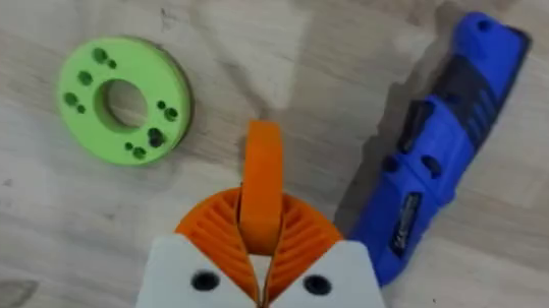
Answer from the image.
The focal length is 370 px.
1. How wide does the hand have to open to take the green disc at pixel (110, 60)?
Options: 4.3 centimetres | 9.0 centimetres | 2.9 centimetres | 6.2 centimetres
9.0 centimetres
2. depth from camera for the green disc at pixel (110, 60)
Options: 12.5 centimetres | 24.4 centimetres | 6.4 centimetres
24.4 centimetres
